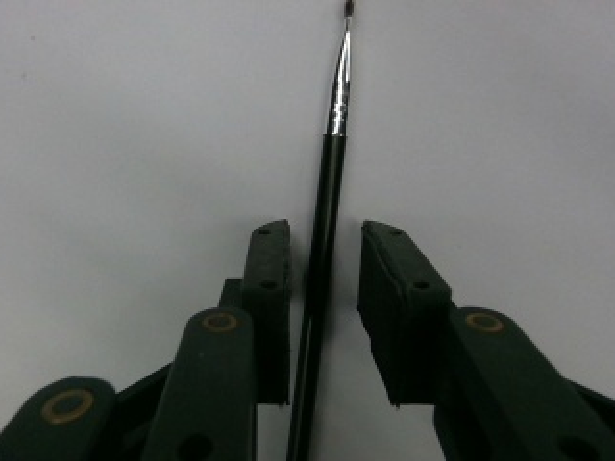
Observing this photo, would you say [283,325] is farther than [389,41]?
No

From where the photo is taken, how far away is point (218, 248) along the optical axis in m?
0.109

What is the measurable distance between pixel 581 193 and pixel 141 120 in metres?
0.119

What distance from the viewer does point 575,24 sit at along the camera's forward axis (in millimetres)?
114

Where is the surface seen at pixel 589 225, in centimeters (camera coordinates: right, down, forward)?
(7.6, -0.1, 11.6)

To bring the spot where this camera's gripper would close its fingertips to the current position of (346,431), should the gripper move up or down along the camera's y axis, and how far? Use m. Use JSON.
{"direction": "down", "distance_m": 0.048}

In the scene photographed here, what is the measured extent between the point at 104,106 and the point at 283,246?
0.209 feet

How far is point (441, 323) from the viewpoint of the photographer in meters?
0.071

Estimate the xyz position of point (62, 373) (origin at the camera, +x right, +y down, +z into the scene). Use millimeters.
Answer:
(-65, 38, 107)

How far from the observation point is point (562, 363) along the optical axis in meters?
0.117

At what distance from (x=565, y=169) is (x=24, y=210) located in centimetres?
14.4

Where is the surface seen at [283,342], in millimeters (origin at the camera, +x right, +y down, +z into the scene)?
(-4, 19, 72)

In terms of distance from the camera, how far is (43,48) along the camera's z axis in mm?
104

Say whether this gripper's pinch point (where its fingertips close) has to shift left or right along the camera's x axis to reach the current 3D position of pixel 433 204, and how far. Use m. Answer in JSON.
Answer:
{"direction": "right", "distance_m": 0.030}

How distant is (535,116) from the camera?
0.114 m

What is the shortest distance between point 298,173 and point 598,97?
84 mm

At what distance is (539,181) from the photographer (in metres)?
0.115

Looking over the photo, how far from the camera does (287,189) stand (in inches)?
4.33

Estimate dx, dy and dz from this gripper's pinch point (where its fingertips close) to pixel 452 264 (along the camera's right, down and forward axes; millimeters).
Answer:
(35, 3, 1)

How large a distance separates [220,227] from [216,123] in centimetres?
2.7

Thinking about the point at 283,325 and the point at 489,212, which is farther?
the point at 489,212

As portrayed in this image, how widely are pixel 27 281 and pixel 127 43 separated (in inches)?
2.66

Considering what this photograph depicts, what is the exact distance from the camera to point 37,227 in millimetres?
106

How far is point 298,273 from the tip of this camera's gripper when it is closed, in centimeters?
0.8

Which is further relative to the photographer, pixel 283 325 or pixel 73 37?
pixel 73 37
